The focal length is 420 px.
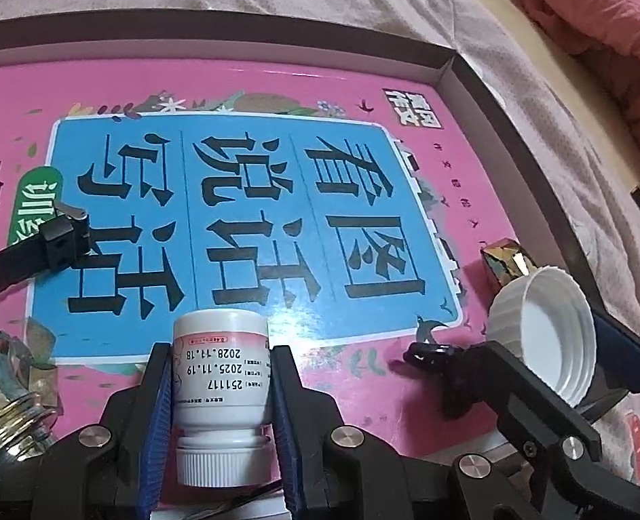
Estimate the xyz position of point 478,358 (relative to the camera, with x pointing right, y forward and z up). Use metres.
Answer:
(0.053, 0.127, -0.031)

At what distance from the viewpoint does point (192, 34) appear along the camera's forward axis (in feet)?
0.636

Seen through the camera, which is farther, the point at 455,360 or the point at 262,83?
the point at 262,83

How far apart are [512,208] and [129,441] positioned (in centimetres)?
21.8

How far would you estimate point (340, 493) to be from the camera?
2.85 inches

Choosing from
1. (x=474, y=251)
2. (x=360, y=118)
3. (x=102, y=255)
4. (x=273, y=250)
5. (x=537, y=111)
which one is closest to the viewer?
(x=102, y=255)

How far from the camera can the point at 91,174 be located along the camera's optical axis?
149 mm

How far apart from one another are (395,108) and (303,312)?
14.7 centimetres

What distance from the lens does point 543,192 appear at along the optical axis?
0.205 metres

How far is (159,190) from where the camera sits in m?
0.155

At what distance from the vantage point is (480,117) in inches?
9.38

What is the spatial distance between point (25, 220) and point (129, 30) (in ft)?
0.390

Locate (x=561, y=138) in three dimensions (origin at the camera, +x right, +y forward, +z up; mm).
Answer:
(213, 306, 98)

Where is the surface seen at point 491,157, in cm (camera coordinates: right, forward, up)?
(10.5, 23.2, 5.9)

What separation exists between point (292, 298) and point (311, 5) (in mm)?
261

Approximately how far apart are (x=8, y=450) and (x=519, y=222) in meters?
0.243

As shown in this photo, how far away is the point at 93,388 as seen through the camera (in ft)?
0.369

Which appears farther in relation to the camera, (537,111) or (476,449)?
(537,111)

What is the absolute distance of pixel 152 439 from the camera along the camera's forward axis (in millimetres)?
77

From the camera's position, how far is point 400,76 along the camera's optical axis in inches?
9.97

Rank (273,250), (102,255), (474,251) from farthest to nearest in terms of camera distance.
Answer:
(474,251) > (273,250) > (102,255)

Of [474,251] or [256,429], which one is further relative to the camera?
[474,251]

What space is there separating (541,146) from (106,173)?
326 millimetres
